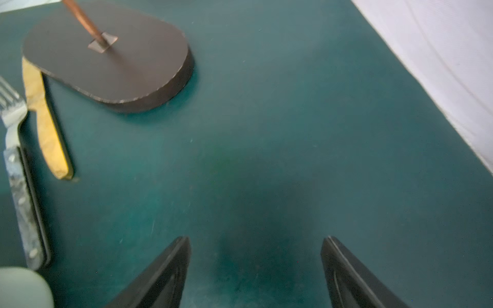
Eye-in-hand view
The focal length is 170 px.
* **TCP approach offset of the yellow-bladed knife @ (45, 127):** 0.11 meters
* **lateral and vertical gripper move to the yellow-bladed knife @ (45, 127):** 0.22 meters to the left and 0.03 meters up
